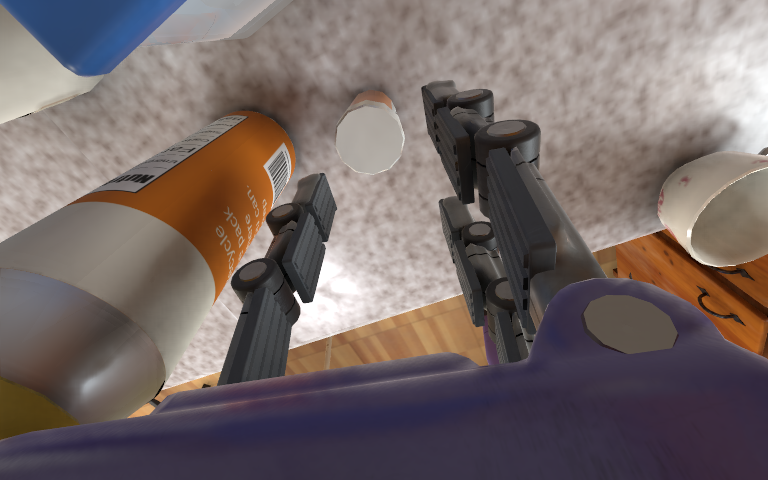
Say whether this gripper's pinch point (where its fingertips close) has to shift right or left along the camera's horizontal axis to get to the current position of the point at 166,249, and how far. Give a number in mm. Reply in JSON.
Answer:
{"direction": "left", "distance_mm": 76}

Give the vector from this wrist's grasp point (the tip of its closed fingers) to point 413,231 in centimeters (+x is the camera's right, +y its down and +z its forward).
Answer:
(2.9, 0.9, 16.9)

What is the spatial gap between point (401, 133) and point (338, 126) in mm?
37

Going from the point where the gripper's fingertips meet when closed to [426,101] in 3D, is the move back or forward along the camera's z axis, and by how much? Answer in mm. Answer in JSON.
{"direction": "back", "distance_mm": 19}

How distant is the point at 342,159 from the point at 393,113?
4.0 centimetres

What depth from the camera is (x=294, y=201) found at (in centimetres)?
14.1

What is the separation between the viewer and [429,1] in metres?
0.222

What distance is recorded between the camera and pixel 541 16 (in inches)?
8.90

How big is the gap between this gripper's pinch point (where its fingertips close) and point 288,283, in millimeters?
53

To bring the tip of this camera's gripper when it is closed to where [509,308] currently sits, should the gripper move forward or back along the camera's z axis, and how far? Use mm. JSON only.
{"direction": "back", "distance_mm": 41}

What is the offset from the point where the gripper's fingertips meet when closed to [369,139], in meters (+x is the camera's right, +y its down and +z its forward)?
(-0.008, -0.042, 0.052)

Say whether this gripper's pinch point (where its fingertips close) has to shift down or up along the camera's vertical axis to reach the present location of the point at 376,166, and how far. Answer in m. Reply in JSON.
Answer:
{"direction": "up", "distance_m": 0.028}

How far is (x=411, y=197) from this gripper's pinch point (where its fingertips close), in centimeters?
15.4

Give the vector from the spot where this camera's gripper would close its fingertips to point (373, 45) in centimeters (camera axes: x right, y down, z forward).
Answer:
(-0.6, -11.8, 8.9)

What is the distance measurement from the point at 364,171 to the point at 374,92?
73 mm

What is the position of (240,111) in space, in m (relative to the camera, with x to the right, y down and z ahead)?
(-0.106, -0.095, 0.249)

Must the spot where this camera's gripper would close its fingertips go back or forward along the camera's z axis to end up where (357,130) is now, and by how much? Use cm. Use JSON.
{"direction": "forward", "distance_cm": 4.9}

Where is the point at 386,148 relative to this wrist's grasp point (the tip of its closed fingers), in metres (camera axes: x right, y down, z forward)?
(0.002, -0.037, 0.055)

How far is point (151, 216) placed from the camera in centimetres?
12.3

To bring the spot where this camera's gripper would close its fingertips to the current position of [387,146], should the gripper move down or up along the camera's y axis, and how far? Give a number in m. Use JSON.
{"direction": "up", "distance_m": 0.038}
